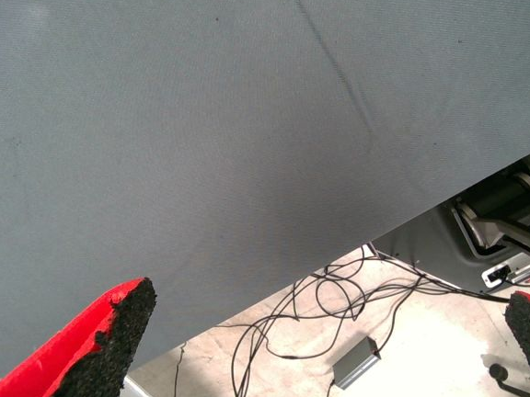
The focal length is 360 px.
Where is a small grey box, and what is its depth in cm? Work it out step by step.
Position in the image: (354, 361)
Edge pixels: (346, 354), (363, 373)
Apparent size = sqrt((363 - 346)**2 + (373 - 354)**2) = 25 px
True size ~ 10.0 cm
Depth = focal length * true size / apparent size = 360 * 10.0 / 25 = 144.0 cm
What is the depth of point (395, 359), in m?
1.49
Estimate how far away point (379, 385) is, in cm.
154.2
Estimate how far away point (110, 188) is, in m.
0.24
